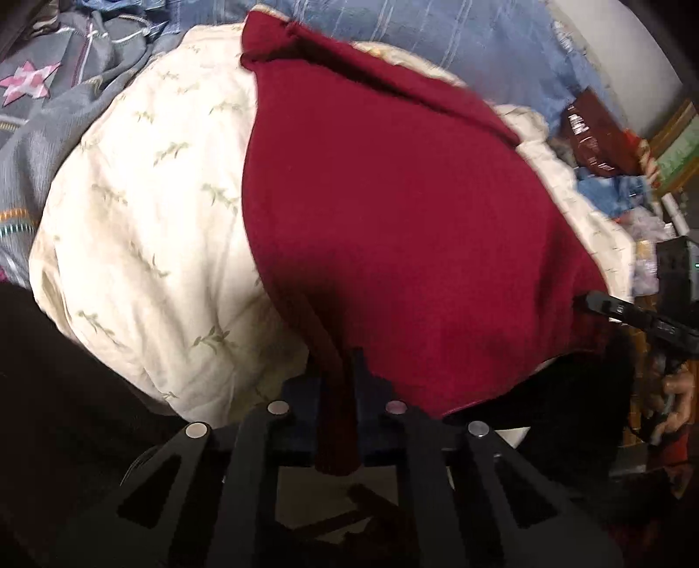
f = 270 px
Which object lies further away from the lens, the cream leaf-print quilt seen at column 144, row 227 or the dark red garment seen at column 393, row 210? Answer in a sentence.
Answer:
In this photo, of the cream leaf-print quilt seen at column 144, row 227 and the dark red garment seen at column 393, row 210, the more distant one is the dark red garment.
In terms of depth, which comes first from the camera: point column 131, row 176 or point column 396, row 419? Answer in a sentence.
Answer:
Measured from the camera, the closer of point column 131, row 176 and point column 396, row 419 is point column 396, row 419.
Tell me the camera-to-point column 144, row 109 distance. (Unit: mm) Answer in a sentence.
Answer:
The camera sees point column 144, row 109 at a depth of 131 millimetres.
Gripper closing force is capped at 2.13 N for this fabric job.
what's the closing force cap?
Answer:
2.13 N
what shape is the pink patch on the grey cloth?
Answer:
a star
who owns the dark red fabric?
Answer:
can't tell from the photo
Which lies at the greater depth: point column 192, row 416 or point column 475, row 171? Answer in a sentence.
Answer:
Of the two, point column 192, row 416 and point column 475, row 171, the farther is point column 475, row 171.
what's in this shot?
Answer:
A black gripper is holding the edge of a dark red piece of fabric laid over a cream leaf-print cloth, with blue and grey fabrics behind it.
